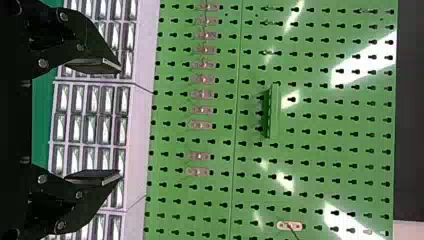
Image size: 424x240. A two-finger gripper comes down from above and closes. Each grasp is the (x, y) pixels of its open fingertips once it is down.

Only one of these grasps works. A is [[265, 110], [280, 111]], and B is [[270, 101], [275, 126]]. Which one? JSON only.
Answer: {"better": "A", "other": "too_narrow"}

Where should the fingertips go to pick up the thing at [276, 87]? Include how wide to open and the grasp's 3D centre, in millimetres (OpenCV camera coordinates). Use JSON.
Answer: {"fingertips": [[264, 113], [280, 114]], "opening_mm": 48, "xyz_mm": [178, -24, 643]}

